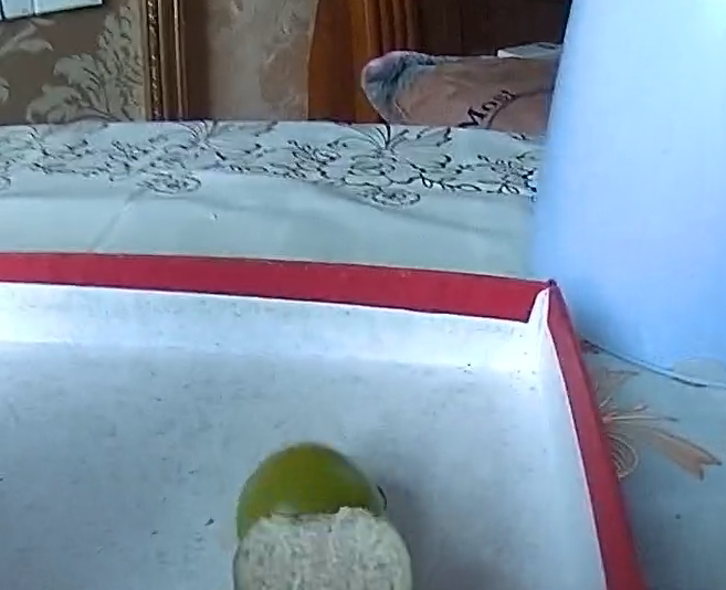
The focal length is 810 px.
Of the two, the spot at pixel (309,276) and the spot at pixel (61,558), which one is farther back?
Answer: the spot at pixel (309,276)
Could you check if the spot at pixel (235,287) is closer to the camera than 10 centimetres?
Answer: No
How far from the camera would you say the spot at pixel (295,396) is? No need to be exact.
Answer: The depth is 26 centimetres.
Please tell me the depth of the spot at pixel (220,118) as seen from the camera. No need to be exact.
Answer: Roughly 117 centimetres.
what is distance between the spot at pixel (61,558) and the spot at pixel (220,118)
No need to be exact.
Answer: roughly 103 centimetres
Work out how far the spot at pixel (491,332) is from the camera's viewpoint. No need to be exact.
Answer: Depth: 27 centimetres.
In this photo, does the spot at pixel (212,195) lie less than 63 centimetres from the point the shot was taken from?
Answer: Yes
Tell me the distance between the spot at pixel (309,276) and the spot at pixel (295,396). No need to be exact.
Answer: roughly 4 centimetres
